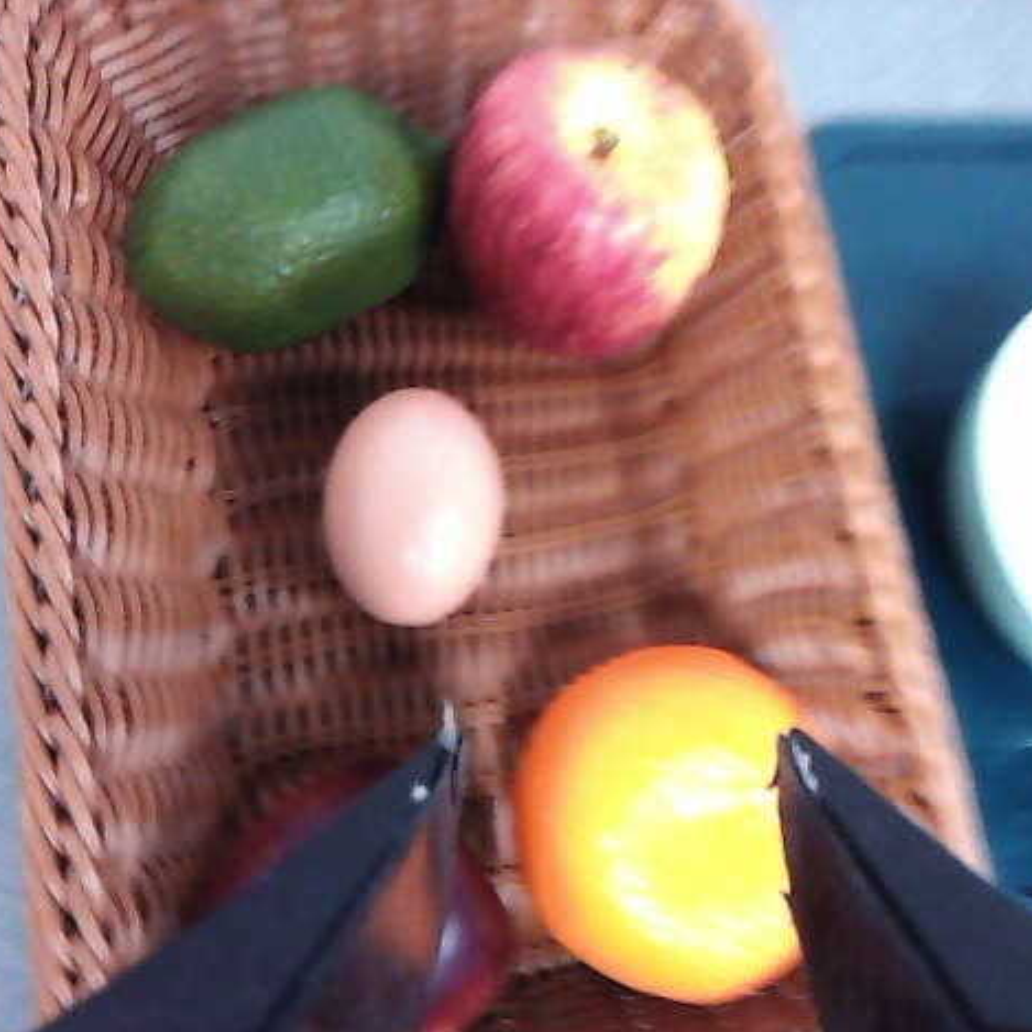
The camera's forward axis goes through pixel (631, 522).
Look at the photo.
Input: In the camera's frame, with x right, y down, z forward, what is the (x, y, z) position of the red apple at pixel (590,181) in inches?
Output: (-0.4, -3.1, 9.2)
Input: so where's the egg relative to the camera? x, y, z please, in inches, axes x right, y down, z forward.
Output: (-2.0, -0.3, 9.4)
